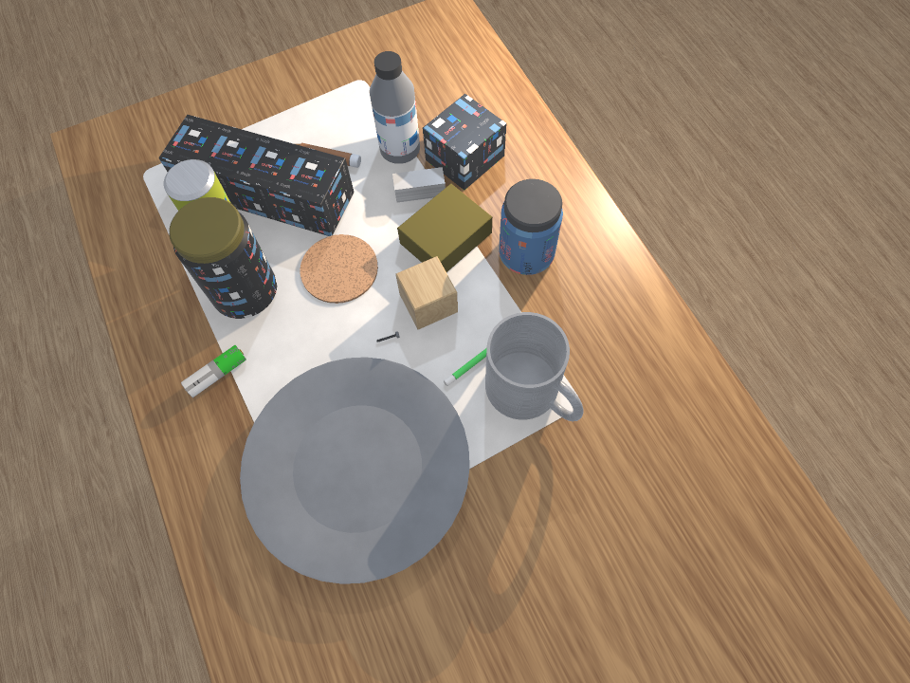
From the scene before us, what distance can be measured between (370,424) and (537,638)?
10.61 inches

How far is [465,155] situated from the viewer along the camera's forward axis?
81.3 cm

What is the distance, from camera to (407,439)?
73.0 centimetres

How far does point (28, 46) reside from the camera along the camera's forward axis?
2.133 meters

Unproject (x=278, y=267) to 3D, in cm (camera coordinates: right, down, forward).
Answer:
(-21.1, -8.8, 82.5)

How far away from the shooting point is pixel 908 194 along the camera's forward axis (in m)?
1.831

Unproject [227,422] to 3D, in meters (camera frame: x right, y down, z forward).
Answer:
(-0.247, 0.088, 0.747)

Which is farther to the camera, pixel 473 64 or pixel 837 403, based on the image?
pixel 837 403

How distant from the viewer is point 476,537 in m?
0.691

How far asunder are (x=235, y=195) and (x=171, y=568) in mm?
989

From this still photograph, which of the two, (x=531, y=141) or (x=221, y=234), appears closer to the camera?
(x=221, y=234)

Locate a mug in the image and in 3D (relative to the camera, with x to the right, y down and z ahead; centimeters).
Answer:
[529, 362], at (8.2, 2.4, 76.3)

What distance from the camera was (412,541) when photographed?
2.219 feet

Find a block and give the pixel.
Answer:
(427,292)

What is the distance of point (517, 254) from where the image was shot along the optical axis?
77.4cm

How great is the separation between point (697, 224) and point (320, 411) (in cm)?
137.4

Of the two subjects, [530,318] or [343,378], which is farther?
[343,378]

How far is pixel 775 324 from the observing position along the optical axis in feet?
5.525

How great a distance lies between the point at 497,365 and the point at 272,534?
0.954 ft
